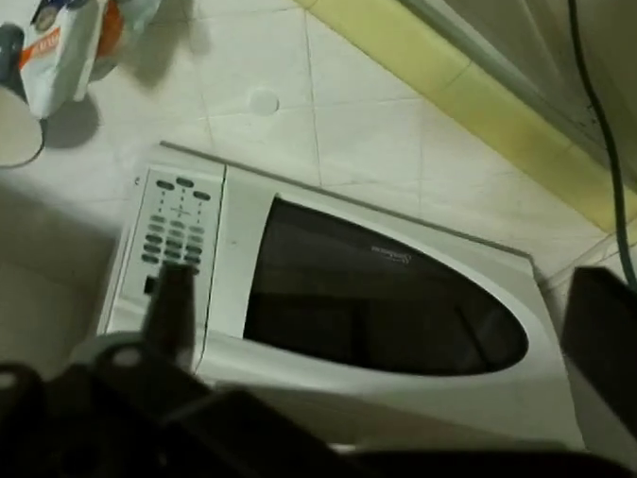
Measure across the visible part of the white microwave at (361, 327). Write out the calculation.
Physical span ≈ 46.4 cm
Edges: (115, 251), (569, 391)
Apparent span = √((569 − 115)² + (391 − 251)²) = 475 px
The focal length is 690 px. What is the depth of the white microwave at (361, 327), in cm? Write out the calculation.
Depth = focal length × physical span / apparent span = 690 × 46.4 / 475 = 67.4 cm
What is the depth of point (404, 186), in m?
0.754
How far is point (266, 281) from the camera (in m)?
0.638
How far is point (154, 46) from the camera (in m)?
0.647
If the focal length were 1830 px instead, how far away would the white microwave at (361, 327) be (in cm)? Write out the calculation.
Depth = focal length × physical span / apparent span = 1830 × 46.4 / 475 = 178.8 cm
